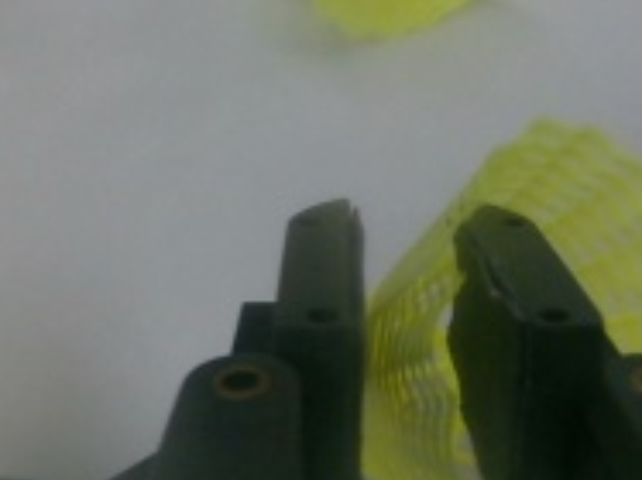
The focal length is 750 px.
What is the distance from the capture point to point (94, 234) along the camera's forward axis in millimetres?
190

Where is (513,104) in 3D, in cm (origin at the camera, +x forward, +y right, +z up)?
(19.9, 5.2, 3.7)

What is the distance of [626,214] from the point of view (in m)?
0.17

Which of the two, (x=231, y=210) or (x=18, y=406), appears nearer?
(x=18, y=406)

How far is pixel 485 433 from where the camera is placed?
0.09 meters

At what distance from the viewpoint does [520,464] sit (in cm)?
8.0

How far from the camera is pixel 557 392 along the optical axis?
0.254ft

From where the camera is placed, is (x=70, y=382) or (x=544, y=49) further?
(x=544, y=49)

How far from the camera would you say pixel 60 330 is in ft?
0.58

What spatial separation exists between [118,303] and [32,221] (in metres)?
0.04

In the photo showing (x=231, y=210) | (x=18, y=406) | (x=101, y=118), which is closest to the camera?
(x=18, y=406)

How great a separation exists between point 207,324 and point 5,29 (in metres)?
0.13

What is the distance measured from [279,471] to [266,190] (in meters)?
0.13

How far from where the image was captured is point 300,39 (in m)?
0.22

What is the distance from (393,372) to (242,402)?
5.4 cm

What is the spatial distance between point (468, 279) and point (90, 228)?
0.410 feet

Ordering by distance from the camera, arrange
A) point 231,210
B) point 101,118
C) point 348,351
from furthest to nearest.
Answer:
point 101,118 → point 231,210 → point 348,351

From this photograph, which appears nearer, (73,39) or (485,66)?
(485,66)

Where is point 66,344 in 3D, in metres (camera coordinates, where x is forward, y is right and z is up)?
(0.174, -0.058, -0.024)

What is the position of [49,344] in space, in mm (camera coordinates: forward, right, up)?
(174, -62, -24)

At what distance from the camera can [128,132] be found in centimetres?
20.8

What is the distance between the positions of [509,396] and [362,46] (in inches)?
6.16

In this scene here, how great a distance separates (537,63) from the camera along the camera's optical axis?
0.21m
